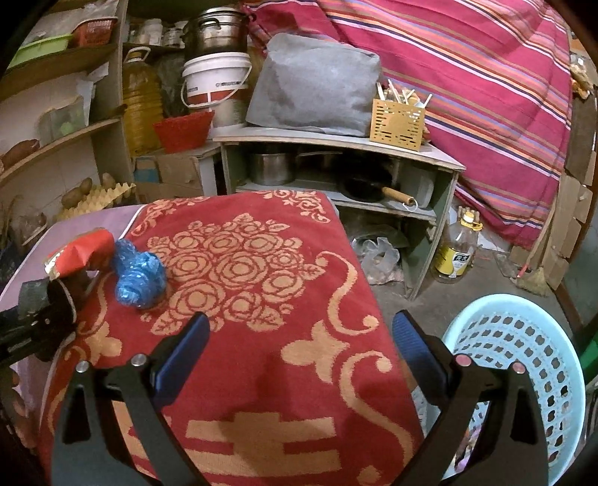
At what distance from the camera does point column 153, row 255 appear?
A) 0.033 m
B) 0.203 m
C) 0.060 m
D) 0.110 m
B)
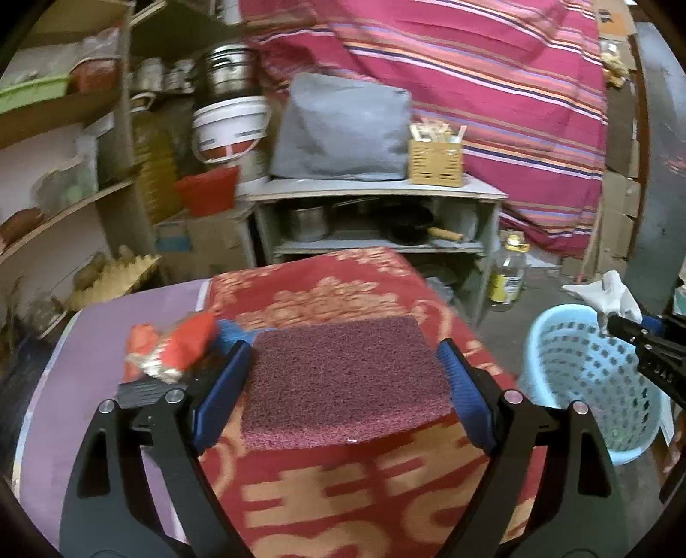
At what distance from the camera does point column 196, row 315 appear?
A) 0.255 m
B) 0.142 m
A)
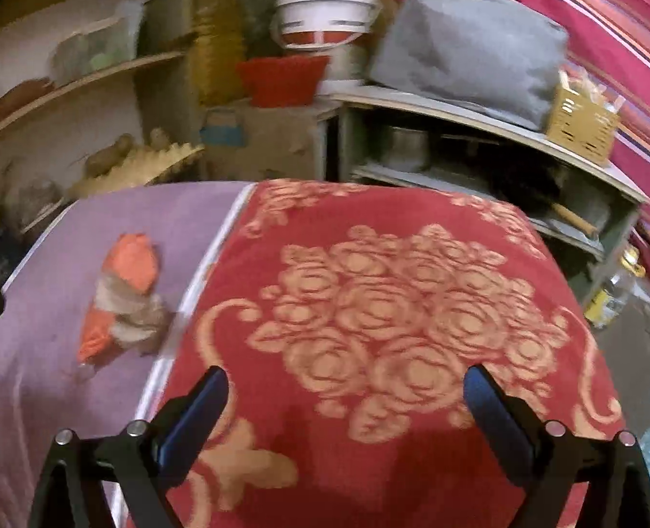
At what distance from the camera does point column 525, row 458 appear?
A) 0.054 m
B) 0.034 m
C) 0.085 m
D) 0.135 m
A)
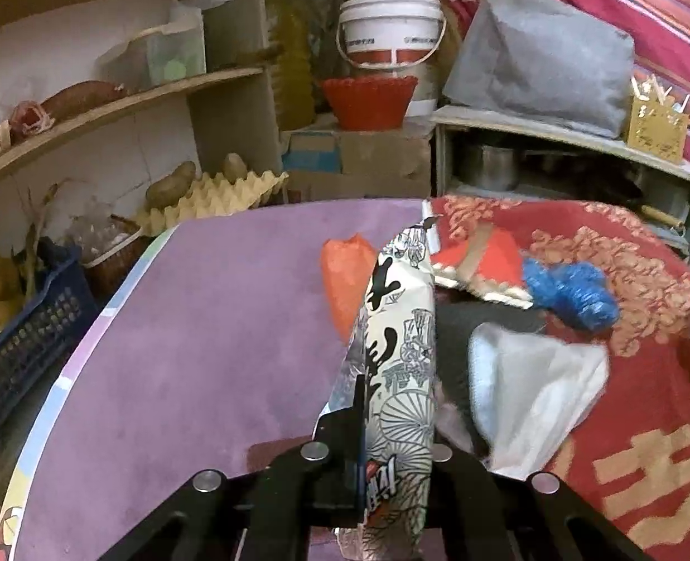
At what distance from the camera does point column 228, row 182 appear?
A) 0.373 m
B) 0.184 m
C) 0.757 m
C)
